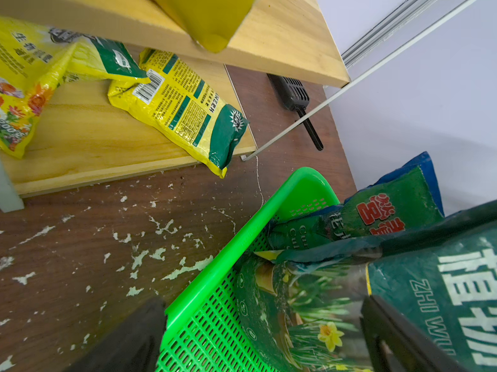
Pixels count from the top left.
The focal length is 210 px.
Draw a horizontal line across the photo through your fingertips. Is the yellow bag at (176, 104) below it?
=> No.
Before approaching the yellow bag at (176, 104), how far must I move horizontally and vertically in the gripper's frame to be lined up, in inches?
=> Shift 3.9 inches left and 2.1 inches up.
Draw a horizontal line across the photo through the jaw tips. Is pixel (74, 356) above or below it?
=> In the photo, pixel (74, 356) is below the jaw tips.
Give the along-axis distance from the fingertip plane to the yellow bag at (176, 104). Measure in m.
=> Close to 0.205 meters.
